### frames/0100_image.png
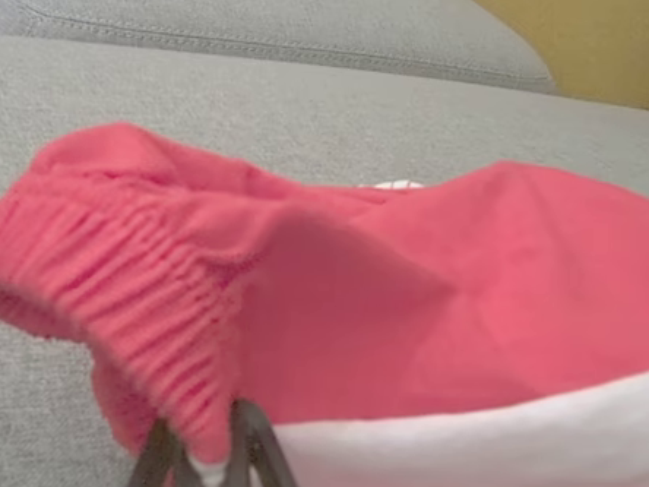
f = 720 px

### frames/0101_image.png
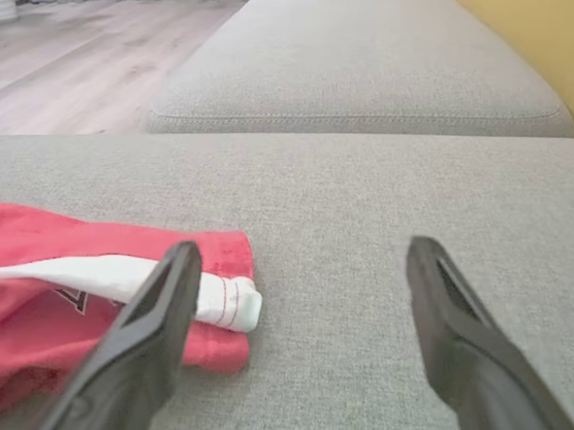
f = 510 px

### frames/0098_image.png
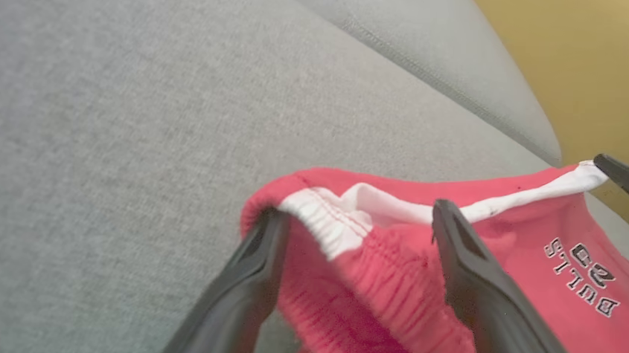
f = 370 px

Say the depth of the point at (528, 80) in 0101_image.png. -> 66 centimeters
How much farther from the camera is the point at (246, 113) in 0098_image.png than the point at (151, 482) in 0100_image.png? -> 11 centimeters
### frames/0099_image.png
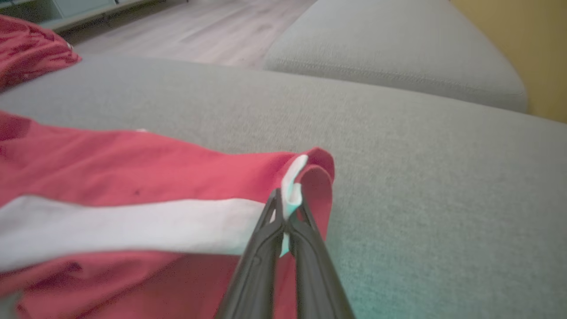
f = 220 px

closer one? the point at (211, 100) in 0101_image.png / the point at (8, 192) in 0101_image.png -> the point at (8, 192) in 0101_image.png
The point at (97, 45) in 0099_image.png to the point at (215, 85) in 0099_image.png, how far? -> 195 centimeters
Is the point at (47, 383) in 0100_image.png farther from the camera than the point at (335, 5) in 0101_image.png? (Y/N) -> N
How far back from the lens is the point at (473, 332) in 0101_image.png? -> 8 centimeters
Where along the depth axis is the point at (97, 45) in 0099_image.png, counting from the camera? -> 151 centimeters
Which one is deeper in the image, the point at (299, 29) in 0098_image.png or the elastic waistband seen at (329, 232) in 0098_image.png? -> the point at (299, 29) in 0098_image.png
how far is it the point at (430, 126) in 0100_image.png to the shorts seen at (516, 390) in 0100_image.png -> 25 centimeters
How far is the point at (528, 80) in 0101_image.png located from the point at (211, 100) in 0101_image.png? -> 41 centimeters
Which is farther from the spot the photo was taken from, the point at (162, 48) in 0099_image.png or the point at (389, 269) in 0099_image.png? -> the point at (162, 48) in 0099_image.png
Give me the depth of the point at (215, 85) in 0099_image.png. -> 28 centimeters
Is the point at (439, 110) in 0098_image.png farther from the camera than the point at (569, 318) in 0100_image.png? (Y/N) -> Y
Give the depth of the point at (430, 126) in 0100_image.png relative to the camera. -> 36 centimeters
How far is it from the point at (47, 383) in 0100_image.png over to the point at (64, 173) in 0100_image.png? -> 7 centimeters
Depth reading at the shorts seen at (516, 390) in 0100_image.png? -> 12 centimeters
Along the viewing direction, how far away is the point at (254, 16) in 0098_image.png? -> 26 centimeters
